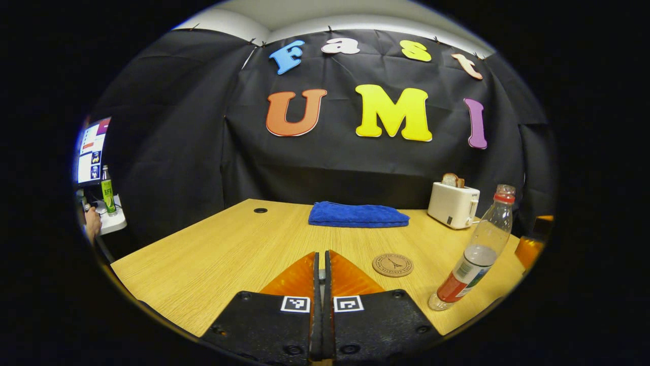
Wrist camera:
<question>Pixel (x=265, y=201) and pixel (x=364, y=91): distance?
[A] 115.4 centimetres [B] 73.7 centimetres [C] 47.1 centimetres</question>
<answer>B</answer>
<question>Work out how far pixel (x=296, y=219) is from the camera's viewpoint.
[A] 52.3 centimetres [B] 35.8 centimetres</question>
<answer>A</answer>
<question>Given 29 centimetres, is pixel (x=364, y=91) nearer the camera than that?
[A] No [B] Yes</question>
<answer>A</answer>
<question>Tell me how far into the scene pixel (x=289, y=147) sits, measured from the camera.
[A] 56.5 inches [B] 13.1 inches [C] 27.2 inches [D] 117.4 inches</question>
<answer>C</answer>
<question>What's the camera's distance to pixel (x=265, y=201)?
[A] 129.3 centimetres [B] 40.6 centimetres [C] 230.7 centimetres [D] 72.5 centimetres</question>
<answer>D</answer>
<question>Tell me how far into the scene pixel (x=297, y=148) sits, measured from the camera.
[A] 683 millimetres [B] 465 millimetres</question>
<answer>A</answer>
